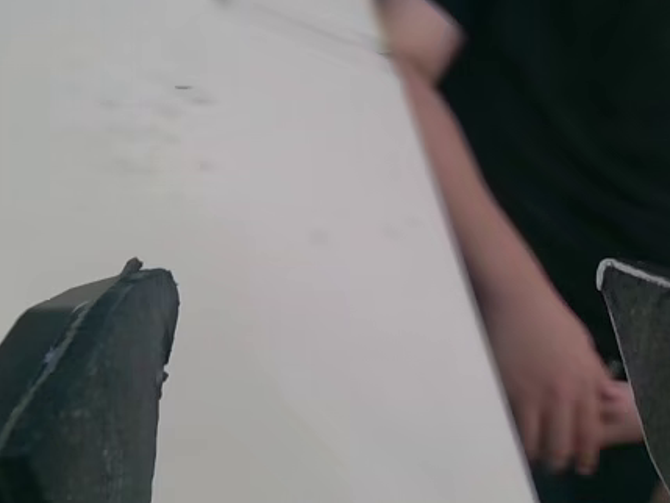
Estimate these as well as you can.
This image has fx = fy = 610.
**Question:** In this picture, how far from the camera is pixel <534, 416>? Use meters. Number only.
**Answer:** 0.477

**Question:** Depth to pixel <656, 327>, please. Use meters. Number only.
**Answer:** 0.085

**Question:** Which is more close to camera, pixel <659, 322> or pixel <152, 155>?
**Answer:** pixel <659, 322>

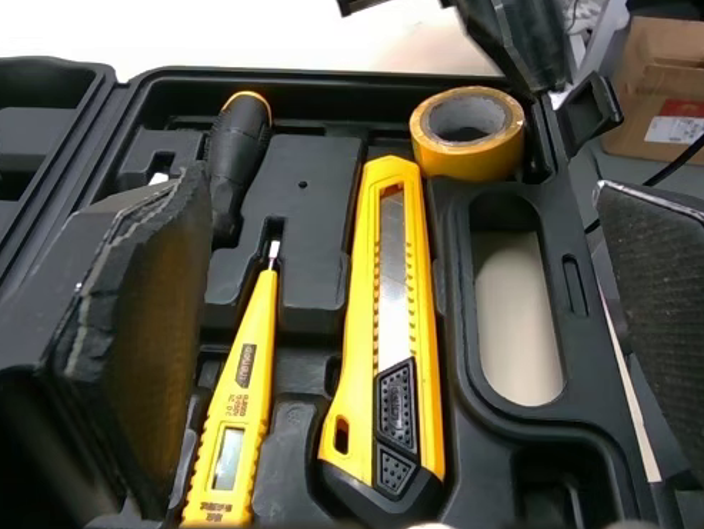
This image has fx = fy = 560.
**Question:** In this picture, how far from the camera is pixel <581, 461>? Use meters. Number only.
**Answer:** 0.153

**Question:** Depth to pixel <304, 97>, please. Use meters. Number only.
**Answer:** 0.249

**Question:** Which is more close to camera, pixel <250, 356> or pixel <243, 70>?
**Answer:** pixel <250, 356>

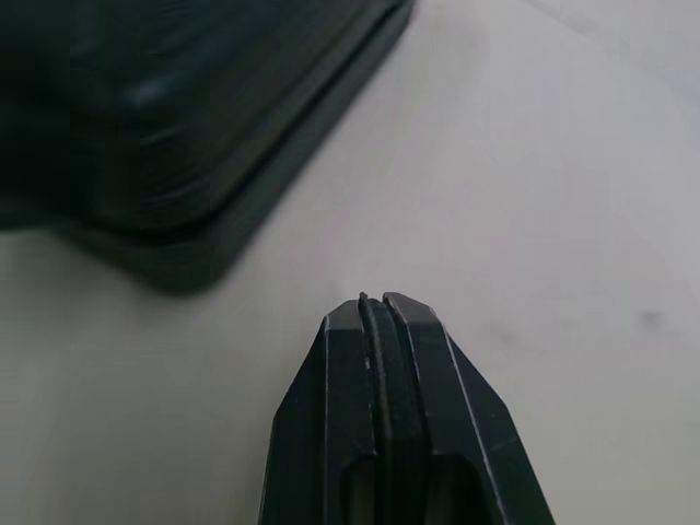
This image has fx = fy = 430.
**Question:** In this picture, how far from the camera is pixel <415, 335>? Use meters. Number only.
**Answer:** 0.069

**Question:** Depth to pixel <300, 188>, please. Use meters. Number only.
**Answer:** 0.146

